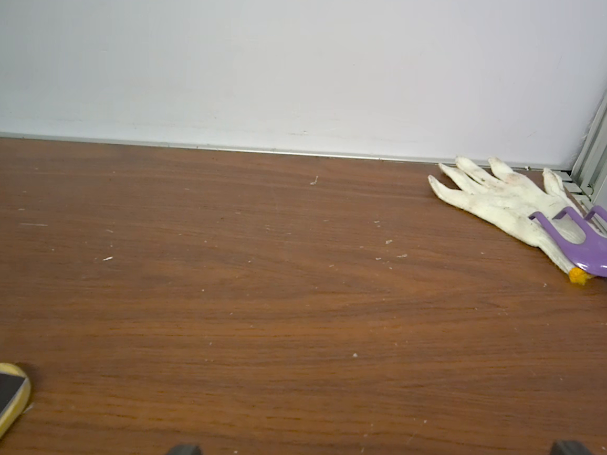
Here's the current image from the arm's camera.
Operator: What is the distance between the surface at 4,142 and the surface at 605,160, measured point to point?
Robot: Around 77.0 cm
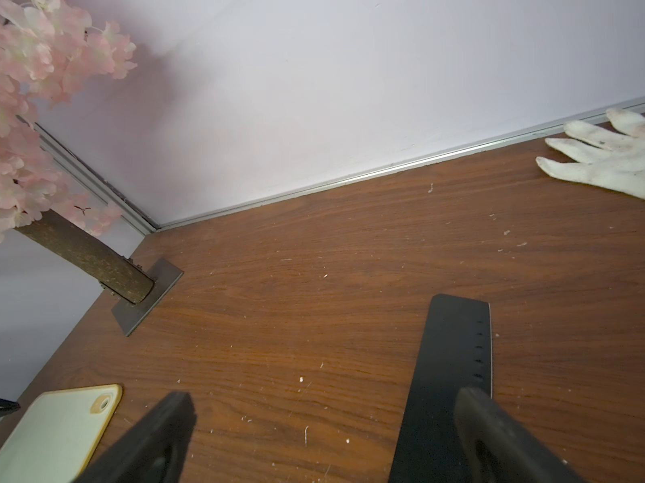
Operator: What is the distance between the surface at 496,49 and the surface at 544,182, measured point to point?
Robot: Around 16.9 cm
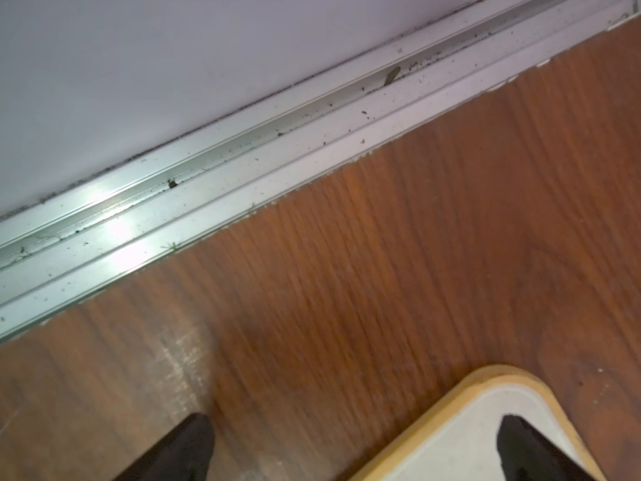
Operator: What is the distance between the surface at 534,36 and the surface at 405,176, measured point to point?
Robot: Around 8.7 cm
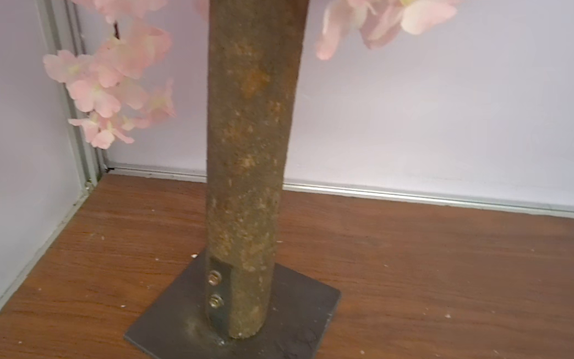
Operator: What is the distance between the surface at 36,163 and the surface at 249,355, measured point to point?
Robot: Around 29.4 cm
